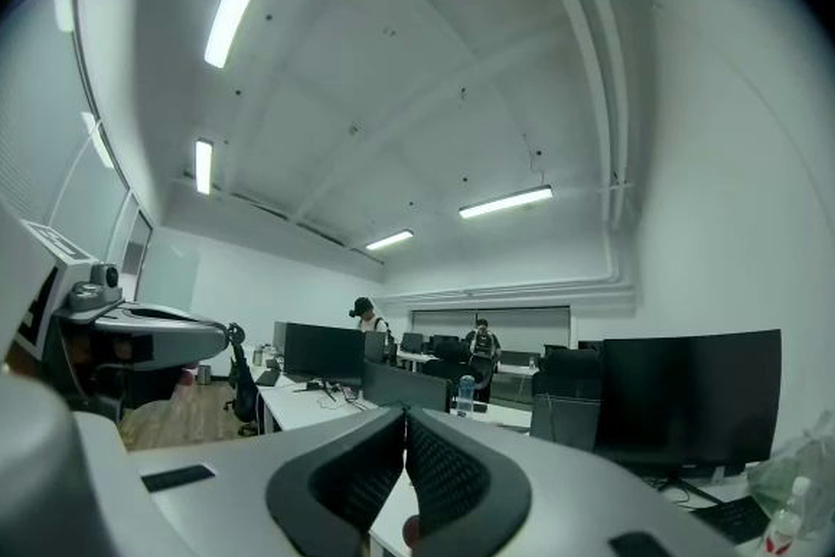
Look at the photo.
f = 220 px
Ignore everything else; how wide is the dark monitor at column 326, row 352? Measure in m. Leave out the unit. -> 0.348
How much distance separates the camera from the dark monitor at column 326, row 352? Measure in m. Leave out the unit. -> 1.388
